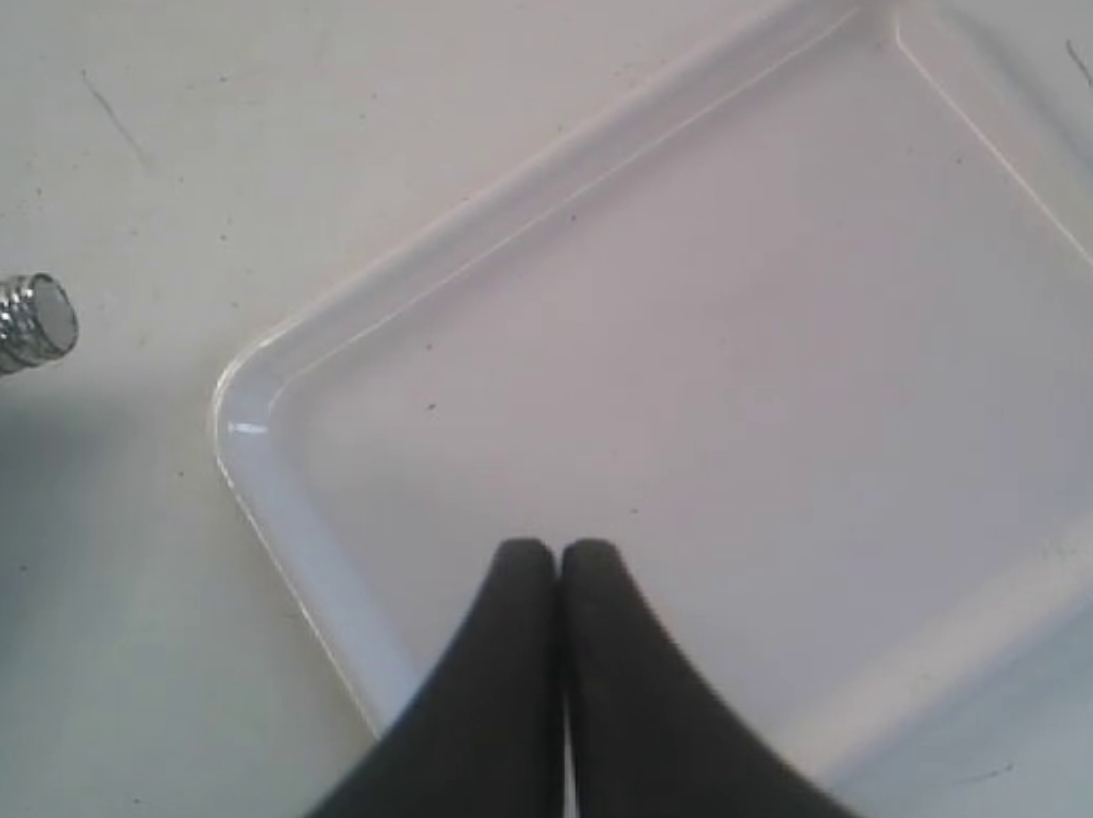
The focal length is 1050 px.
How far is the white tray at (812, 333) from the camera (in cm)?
33.2
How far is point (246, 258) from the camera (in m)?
0.357
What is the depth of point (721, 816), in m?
0.072
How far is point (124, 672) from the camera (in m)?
0.327
